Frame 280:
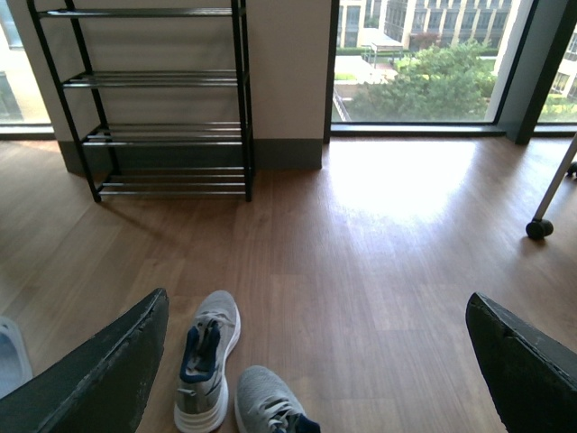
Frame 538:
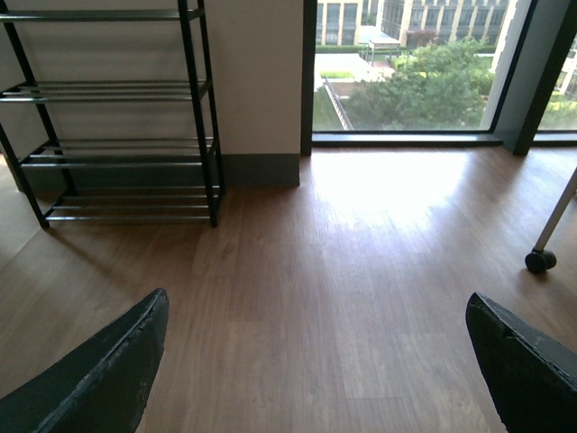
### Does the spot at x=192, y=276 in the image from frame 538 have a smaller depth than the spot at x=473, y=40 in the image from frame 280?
Yes

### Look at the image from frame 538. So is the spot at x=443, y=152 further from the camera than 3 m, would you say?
No

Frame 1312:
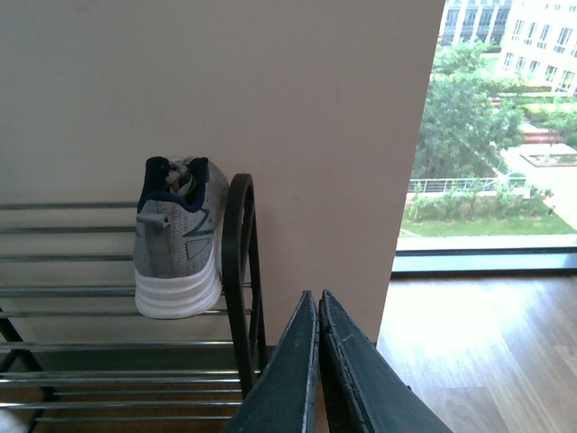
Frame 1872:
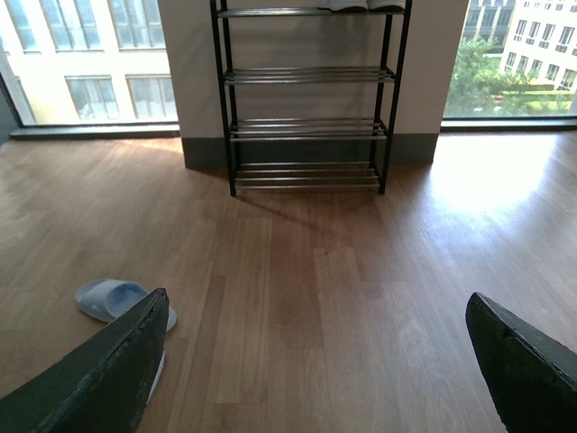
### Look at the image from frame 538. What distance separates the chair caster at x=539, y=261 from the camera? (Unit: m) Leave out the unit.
0.862

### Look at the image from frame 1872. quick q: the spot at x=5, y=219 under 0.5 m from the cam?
No

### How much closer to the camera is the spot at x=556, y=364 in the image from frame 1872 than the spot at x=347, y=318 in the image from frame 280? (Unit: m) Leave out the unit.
0.673

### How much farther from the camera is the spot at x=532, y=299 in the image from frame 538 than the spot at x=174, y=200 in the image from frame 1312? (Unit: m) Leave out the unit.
0.515

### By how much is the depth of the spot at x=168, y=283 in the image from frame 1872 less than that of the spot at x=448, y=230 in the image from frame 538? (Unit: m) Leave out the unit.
0.183

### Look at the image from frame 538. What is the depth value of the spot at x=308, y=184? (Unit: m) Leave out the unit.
1.227

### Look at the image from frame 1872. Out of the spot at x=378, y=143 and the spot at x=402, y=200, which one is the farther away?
spot at x=378, y=143

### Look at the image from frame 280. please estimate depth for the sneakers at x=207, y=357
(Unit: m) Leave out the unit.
0.558

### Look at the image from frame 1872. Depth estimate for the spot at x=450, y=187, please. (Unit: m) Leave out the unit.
1.208

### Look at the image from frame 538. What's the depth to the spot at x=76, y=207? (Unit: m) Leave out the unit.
1.060

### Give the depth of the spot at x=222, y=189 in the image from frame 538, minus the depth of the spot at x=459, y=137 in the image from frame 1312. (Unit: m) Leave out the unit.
0.158

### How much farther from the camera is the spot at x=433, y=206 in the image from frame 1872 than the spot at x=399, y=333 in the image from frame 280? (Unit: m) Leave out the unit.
0.392

